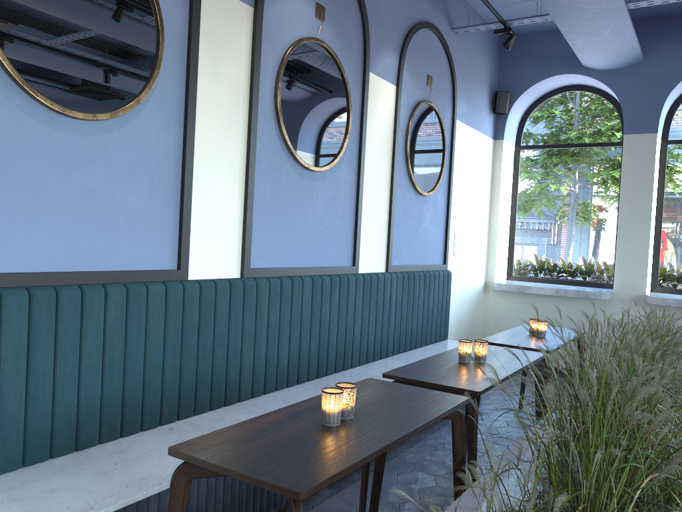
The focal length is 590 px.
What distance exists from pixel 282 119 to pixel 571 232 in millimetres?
4690

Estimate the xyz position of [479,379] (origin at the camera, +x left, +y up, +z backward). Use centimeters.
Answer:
(-68, -60, -290)

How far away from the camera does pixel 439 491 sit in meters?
3.36

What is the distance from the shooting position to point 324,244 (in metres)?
4.10

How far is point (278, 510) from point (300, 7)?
2.92 m

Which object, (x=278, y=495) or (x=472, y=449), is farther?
(x=278, y=495)

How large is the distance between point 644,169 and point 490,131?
1.69 m

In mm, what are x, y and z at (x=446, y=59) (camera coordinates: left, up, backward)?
(-1017, 1897, -5693)

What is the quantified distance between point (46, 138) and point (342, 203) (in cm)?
225

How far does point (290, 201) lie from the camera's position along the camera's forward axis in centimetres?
374

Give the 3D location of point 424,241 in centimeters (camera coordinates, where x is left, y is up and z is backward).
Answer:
(-78, 14, -552)

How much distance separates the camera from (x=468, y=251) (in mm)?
6533

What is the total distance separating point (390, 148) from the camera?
4.84 m

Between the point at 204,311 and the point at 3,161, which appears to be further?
the point at 204,311

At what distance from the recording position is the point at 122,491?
84.2 inches

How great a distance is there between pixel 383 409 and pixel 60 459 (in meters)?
1.33

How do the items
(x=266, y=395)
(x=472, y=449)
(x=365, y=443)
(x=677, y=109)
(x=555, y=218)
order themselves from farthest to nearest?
(x=555, y=218) → (x=677, y=109) → (x=266, y=395) → (x=472, y=449) → (x=365, y=443)

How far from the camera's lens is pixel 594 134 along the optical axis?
22.7 ft

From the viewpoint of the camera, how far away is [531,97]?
23.3ft

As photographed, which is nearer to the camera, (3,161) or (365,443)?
(365,443)

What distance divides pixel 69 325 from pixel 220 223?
3.40 feet

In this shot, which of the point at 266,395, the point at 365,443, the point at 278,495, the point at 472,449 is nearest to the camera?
the point at 365,443

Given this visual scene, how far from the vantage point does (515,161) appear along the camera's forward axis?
740cm
